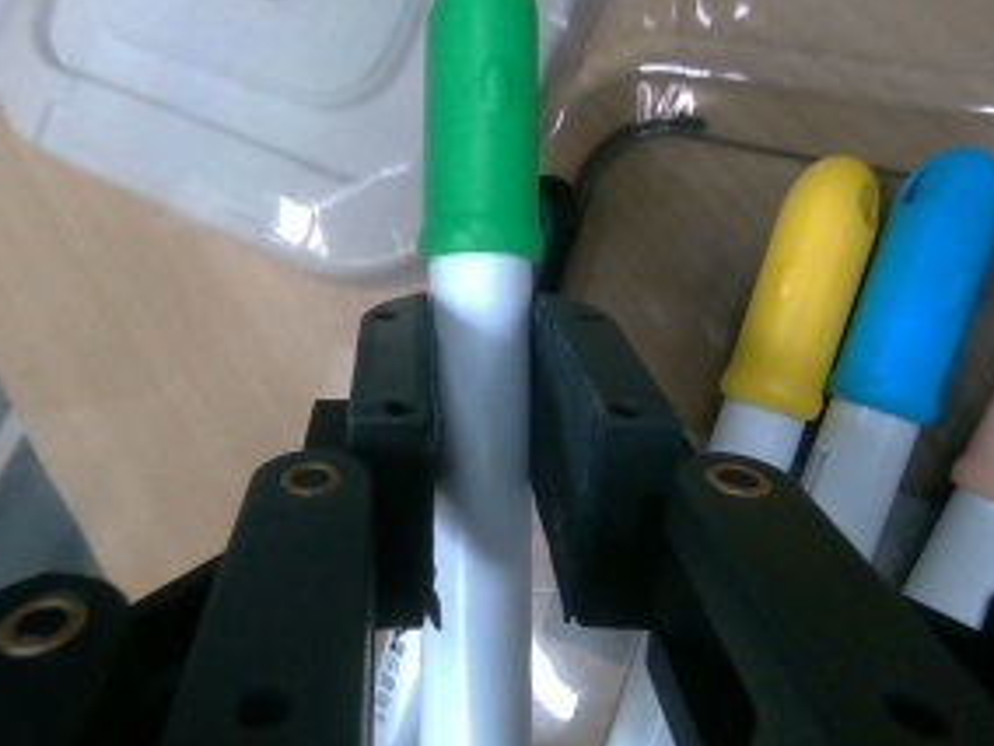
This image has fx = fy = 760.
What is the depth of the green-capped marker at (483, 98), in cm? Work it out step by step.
True size ≈ 1.6 cm
Edge pixels: (425, 98), (537, 98)
Size in the image = 537 - 425 = 112 px
Distance = focal length × true size / size in the image = 760 × 1.6 / 112 = 10.9 cm
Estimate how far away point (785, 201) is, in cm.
14.3
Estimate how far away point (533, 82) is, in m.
0.110
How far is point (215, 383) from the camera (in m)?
0.201
